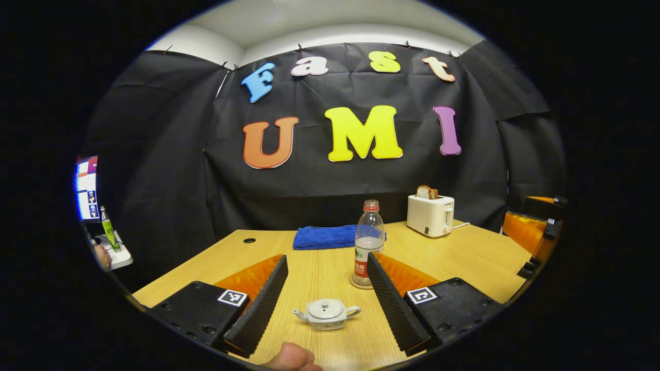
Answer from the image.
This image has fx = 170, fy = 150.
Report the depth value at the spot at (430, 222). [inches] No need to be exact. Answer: 19
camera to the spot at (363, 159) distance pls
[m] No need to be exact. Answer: 0.69
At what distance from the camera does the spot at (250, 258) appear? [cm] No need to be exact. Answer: 43
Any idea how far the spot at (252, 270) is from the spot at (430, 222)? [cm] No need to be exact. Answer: 55
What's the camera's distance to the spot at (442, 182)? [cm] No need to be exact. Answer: 66
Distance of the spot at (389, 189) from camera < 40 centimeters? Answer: No.
